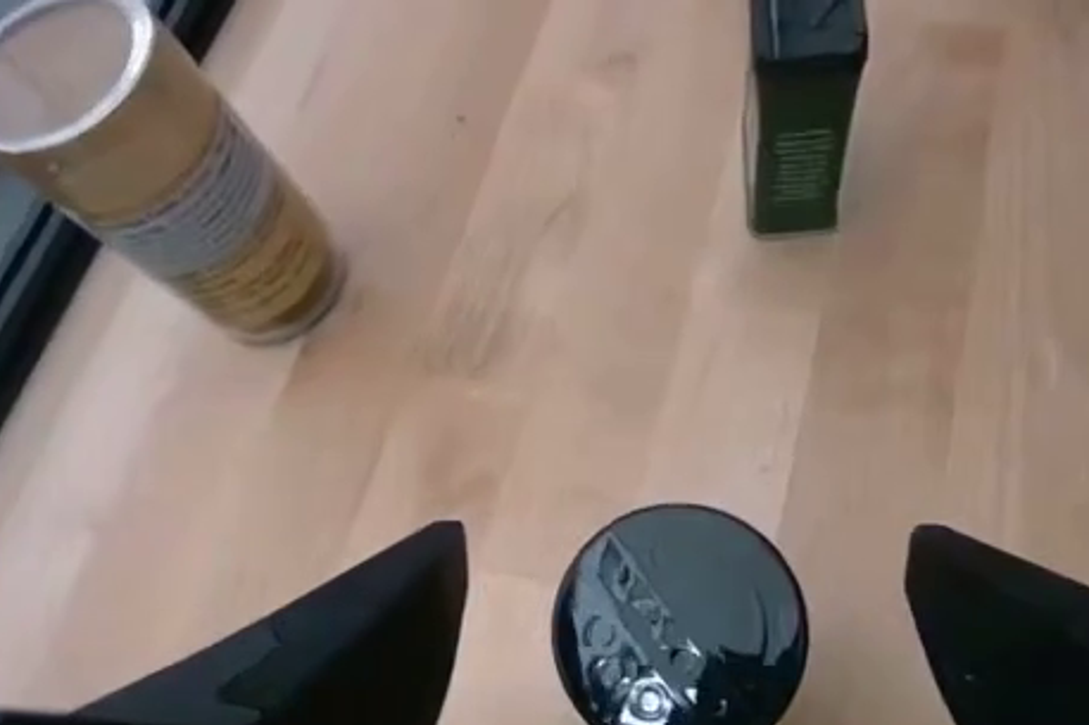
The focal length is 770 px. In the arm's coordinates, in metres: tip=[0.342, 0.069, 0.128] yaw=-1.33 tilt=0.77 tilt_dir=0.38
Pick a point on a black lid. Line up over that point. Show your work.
Black lid: pixel (676, 609)
Going straight down, the gripper lands at: (694, 599)
Error right in the picture ≈ -0.003 m
Error up in the picture ≈ -0.001 m
Picture right, in the arm's axes = (cos(yaw), sin(yaw)) = (cos(-1.33), sin(-1.33)) = (0.238, -0.971)
Picture up, in the arm's axes = (-sin(yaw), cos(yaw)) = (0.971, 0.238)
Move = error right * picture right + error up * picture up = -0.003 * (0.238, -0.971) + (-0.001) * (0.971, 0.238) = (-0.002, 0.003) m
New position = tip + move = (0.342, 0.069) + (-0.002, 0.003) = (0.340, 0.072) m
Length of the move = sqrt((-0.002)^2 + 0.003^2) = 0.004 m
Already lined up (within 0.02 m)? 0.004 < 0.02, so yes
